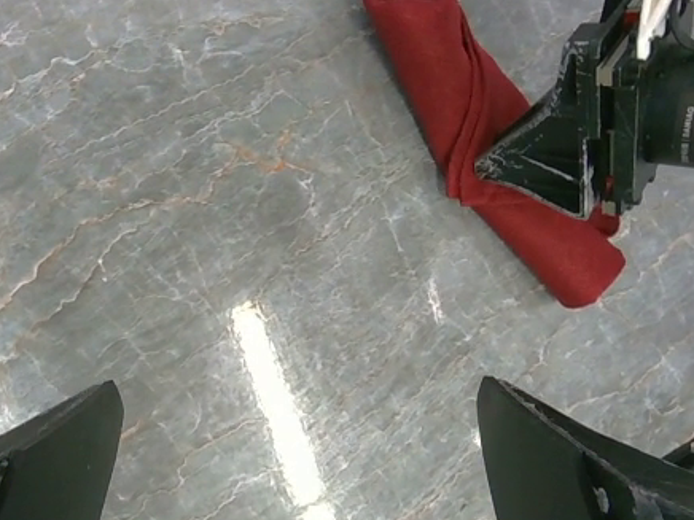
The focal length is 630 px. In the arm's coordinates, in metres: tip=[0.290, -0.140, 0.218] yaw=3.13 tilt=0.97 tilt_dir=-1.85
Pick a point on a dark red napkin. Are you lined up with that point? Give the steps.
Dark red napkin: at (463, 100)
Where the gripper would land if lowered straight down: (167, 365)
Gap right in the picture ≈ 0.167 m
Gap up in the picture ≈ 0.156 m
Picture right, in the arm's axes = (cos(yaw), sin(yaw)) = (cos(3.13), sin(3.13)) = (-1.000, 0.012)
Picture up, in the arm's axes = (-sin(yaw), cos(yaw)) = (-0.012, -1.000)
Move = gap right · picture right + gap up · picture up = 0.167 · (-1.000, 0.012) + 0.156 · (-0.012, -1.000) = (-0.169, -0.154) m
New position = tip + move = (0.290, -0.140) + (-0.169, -0.154) = (0.121, -0.294) m
Length of the move = √((-0.169)² + (-0.154)²) = 0.229 m
Lined up (within 0.02 m)? 0.229 ≥ 0.02, so no
